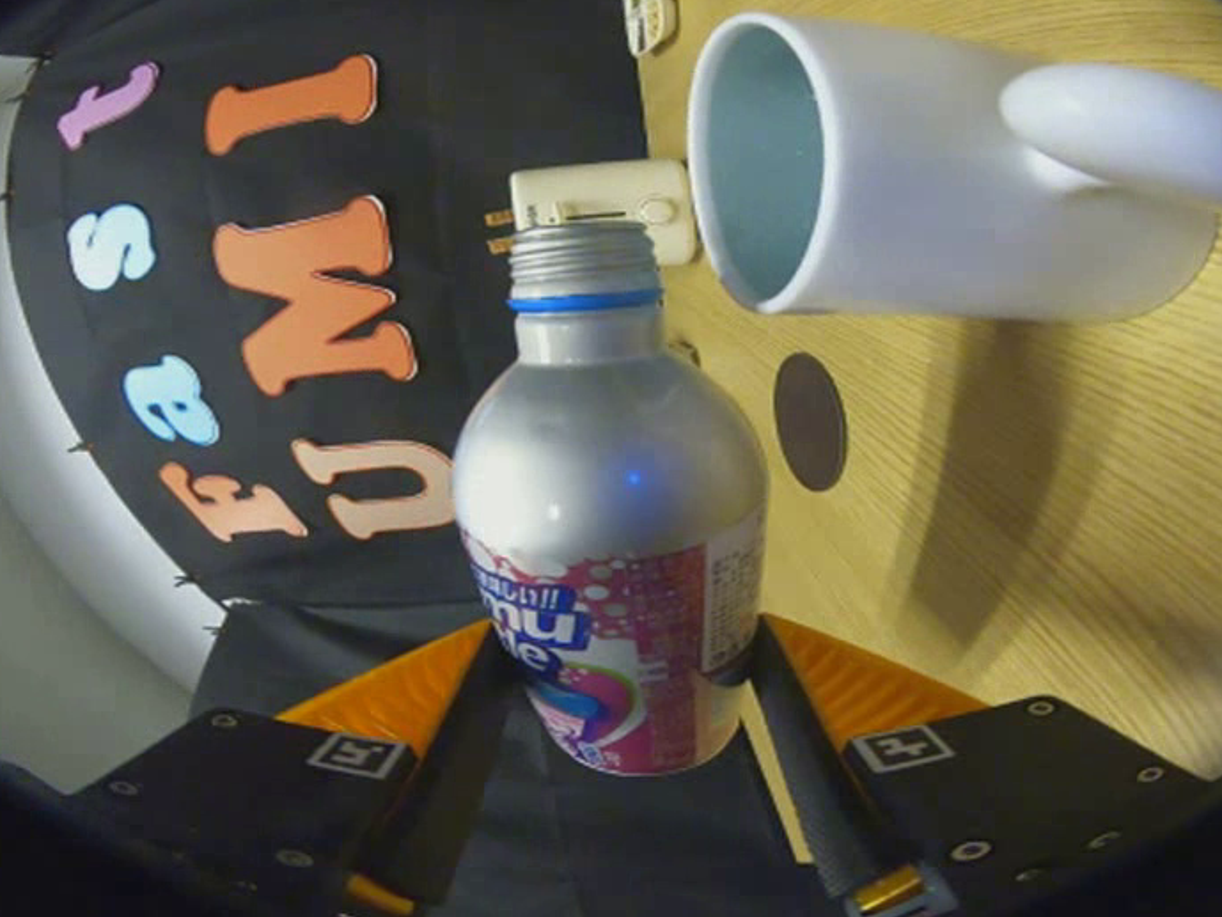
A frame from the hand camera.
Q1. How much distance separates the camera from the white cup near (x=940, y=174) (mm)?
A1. ~67 mm.

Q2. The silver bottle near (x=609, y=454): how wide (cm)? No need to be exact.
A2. ~6 cm.

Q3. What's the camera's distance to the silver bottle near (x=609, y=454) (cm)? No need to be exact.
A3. ~10 cm.

